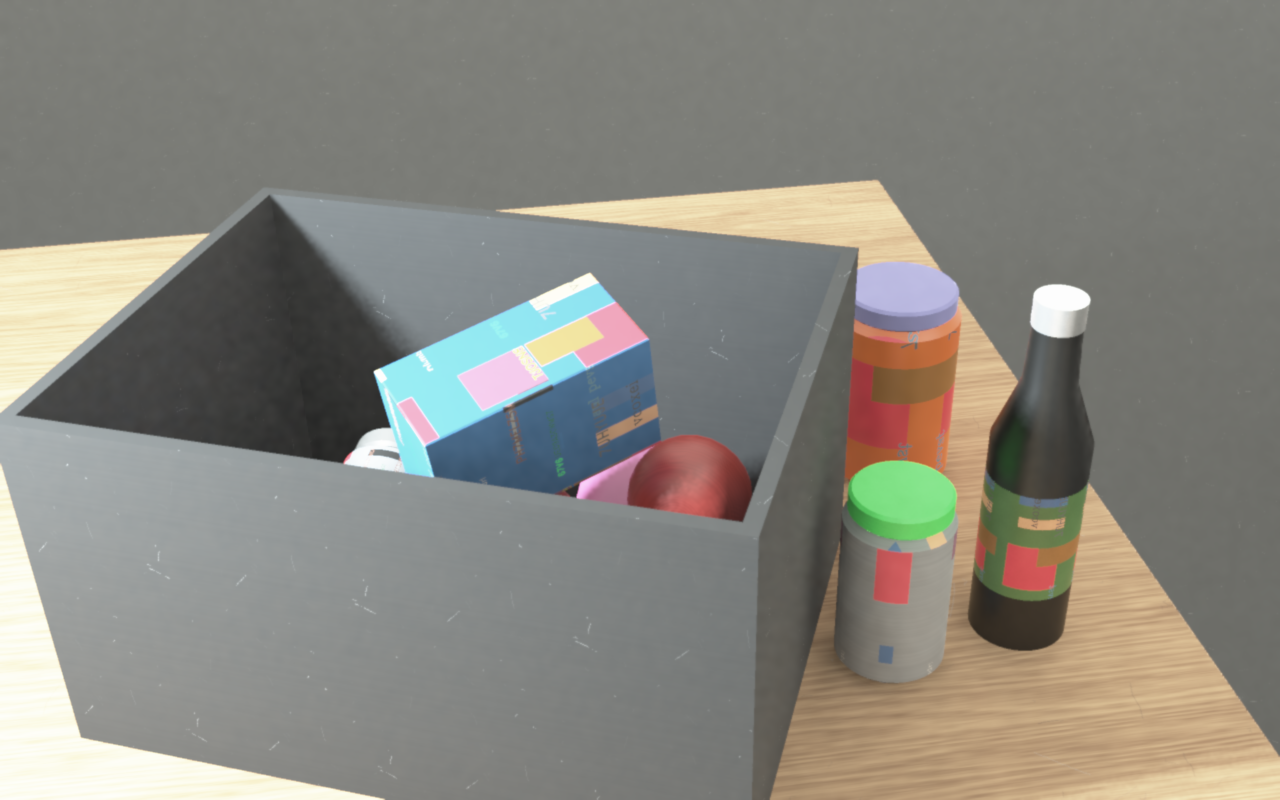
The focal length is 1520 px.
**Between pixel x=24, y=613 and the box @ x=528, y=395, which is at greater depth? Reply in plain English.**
It's pixel x=24, y=613.

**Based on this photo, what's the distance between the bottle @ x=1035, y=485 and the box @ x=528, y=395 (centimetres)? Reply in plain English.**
I get 31.0 centimetres.

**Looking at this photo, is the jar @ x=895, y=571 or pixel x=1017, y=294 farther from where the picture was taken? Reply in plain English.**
My answer is pixel x=1017, y=294.

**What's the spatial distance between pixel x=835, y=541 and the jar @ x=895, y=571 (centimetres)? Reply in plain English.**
14.5 centimetres or so.

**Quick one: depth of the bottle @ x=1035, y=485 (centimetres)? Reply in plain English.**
Roughly 87.6 centimetres from the viewpoint.

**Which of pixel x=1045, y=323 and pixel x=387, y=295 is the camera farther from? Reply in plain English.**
Farther: pixel x=387, y=295

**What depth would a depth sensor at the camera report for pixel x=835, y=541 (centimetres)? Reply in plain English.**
The depth is 101.1 centimetres.

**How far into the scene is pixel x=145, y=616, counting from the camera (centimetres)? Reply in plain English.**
82.1 centimetres from the camera.

